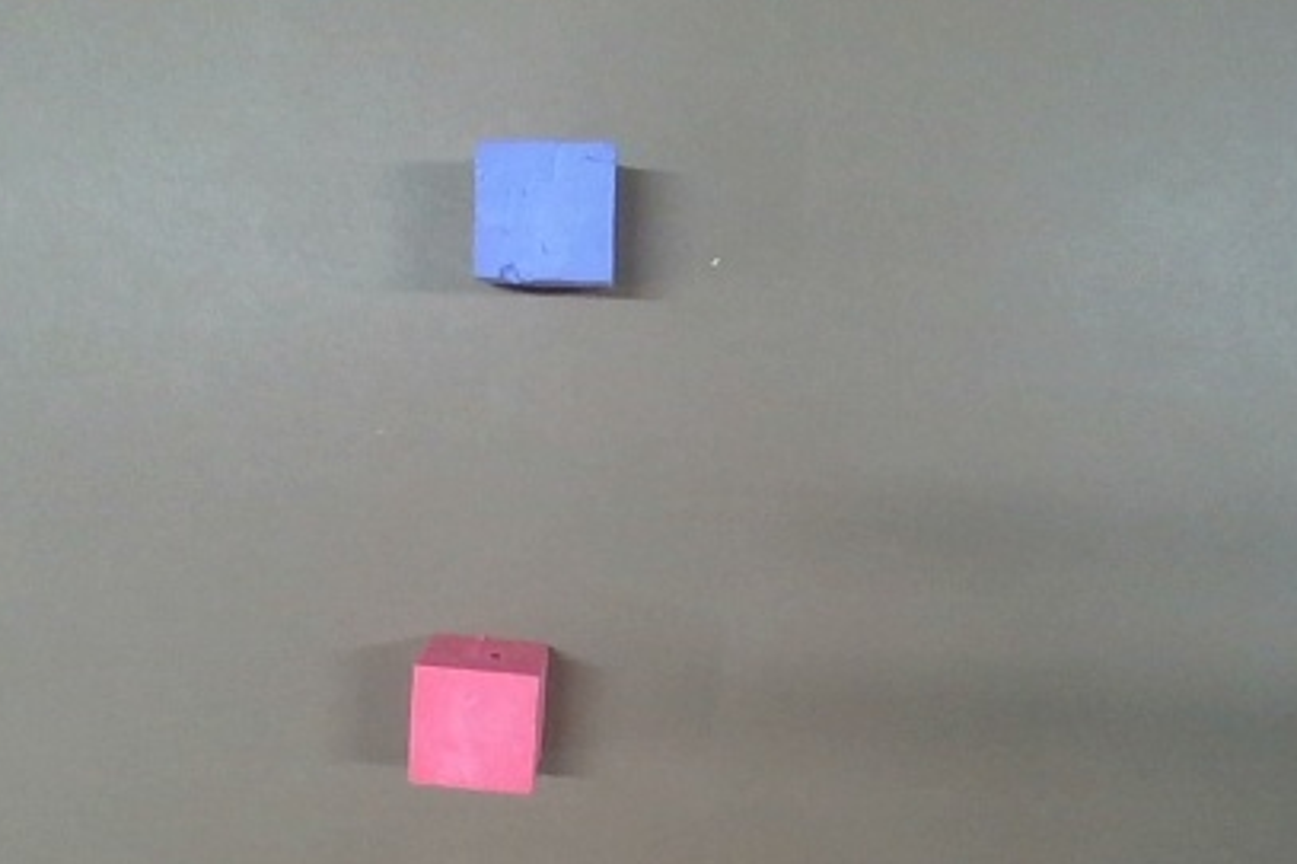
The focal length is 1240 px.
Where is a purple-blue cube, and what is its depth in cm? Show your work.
Position in the image: (543, 189)
Opposite edges: (546, 141), (546, 285)
Size in the image = 285 - 141 = 144 px
True size: about 6.1 cm
Depth = focal length * true size / size in the image = 1240 * 6.1 / 144 = 52.5 cm
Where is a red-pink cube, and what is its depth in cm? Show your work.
Position in the image: (479, 690)
Opposite edges: (469, 789), (484, 640)
Size in the image = sqrt((484 - 469)^2 + (789 - 640)^2) = 150 px
True size: about 7.3 cm
Depth = focal length * true size / size in the image = 1240 * 7.3 / 150 = 60.3 cm
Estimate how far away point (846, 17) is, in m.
0.572
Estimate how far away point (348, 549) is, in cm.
63.0
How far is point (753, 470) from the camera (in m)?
0.613
